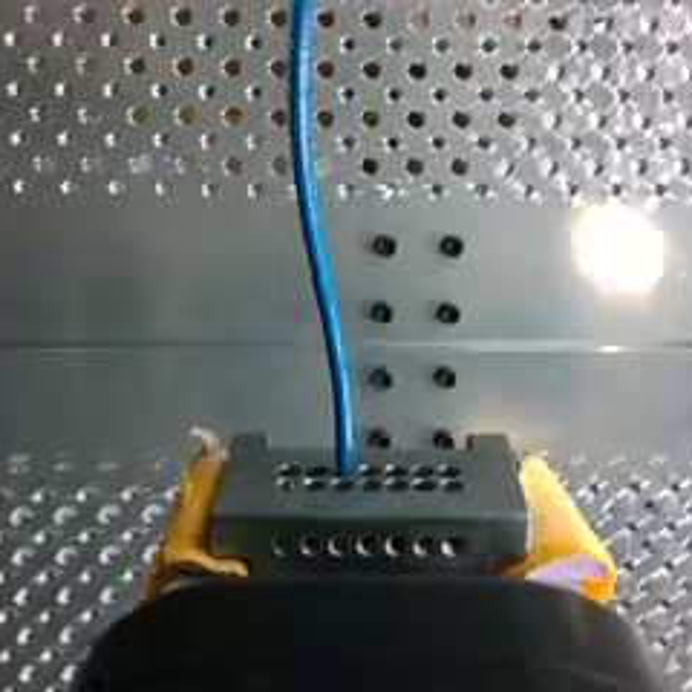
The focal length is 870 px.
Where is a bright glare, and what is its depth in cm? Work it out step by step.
Position in the image: (618, 237)
Endpoints: (575, 249), (664, 249)
Size in pixels = 664 - 575 = 89 px
True size ≈ 4.1 cm
Distance = focal length · true size / size in pixels = 870 · 4.1 / 89 = 40.1 cm
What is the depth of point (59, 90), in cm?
37.1
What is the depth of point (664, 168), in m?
0.39
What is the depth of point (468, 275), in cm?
39.4
